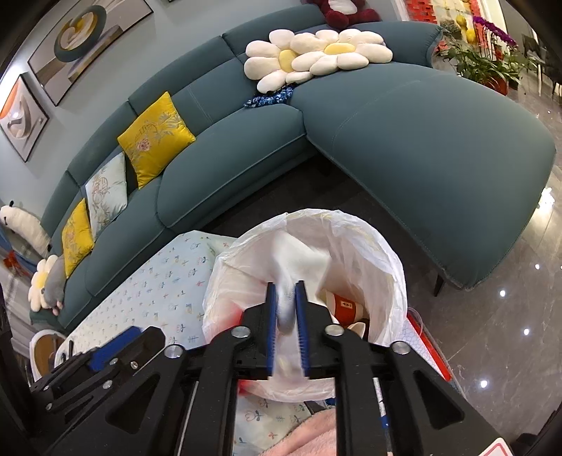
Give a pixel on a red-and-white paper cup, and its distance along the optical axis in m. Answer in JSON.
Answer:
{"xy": [346, 305], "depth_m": 0.382}

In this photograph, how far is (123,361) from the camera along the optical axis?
82mm

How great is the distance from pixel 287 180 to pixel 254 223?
0.29 metres

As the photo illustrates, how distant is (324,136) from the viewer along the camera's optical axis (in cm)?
62.0

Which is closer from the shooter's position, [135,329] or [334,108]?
[135,329]

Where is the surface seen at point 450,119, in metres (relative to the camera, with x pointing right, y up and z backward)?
(0.411, 0.286, -0.353)

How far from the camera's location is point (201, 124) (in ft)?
3.38

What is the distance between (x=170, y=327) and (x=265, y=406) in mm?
215

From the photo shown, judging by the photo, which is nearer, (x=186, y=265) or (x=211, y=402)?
(x=211, y=402)

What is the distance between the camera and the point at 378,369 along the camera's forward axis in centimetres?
6.2

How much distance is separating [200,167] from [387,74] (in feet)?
2.71

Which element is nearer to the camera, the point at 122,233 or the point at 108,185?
the point at 122,233

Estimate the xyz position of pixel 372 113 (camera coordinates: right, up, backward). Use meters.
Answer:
(0.241, 0.330, -0.483)

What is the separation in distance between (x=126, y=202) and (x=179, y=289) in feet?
2.95

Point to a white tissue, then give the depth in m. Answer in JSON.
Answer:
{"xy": [299, 260], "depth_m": 0.134}

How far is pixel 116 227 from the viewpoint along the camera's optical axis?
34.55 inches

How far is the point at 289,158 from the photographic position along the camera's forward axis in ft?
2.67

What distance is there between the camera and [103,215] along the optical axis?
920mm

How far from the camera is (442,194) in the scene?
31.1 cm
